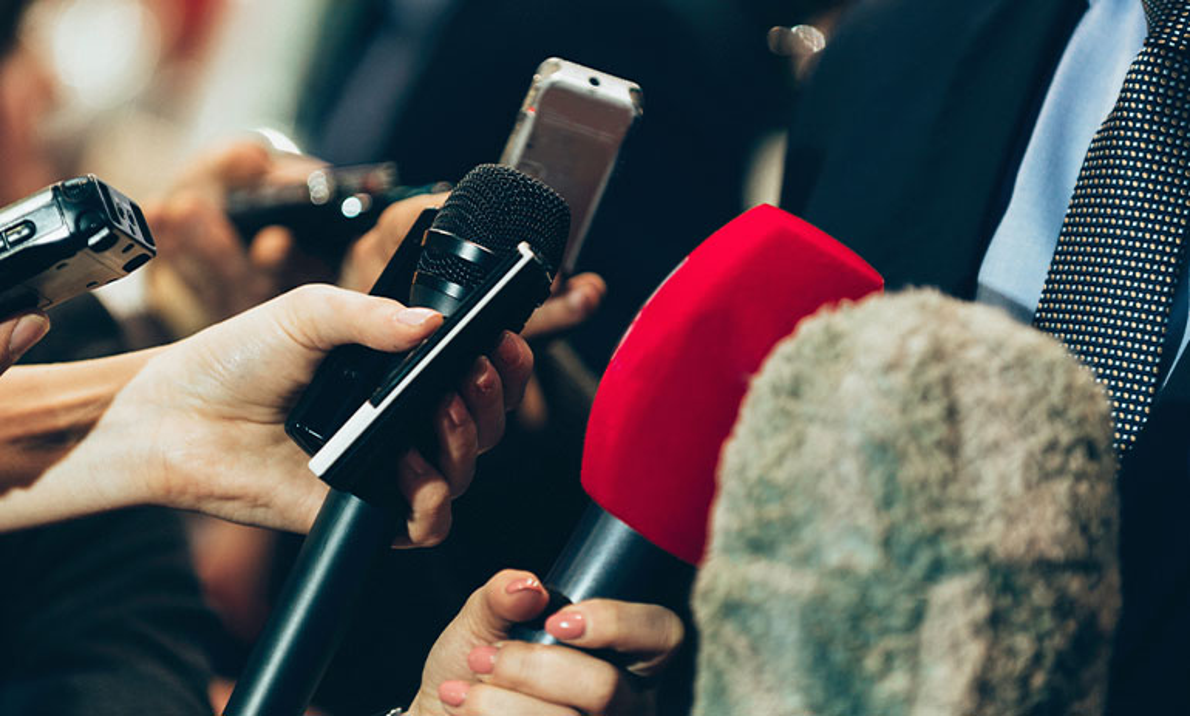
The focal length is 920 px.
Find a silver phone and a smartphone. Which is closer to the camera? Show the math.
Silver phone: pixel (572, 138), depth ≈ 42.9 cm
Smartphone: pixel (427, 381), depth ≈ 33.7 cm
Comparison: 33.7 < 42.9
Answer: smartphone
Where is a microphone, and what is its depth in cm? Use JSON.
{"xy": [686, 404], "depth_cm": 31.2}
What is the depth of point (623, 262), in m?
0.628
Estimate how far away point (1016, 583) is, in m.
0.212
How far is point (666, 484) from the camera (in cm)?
32.0
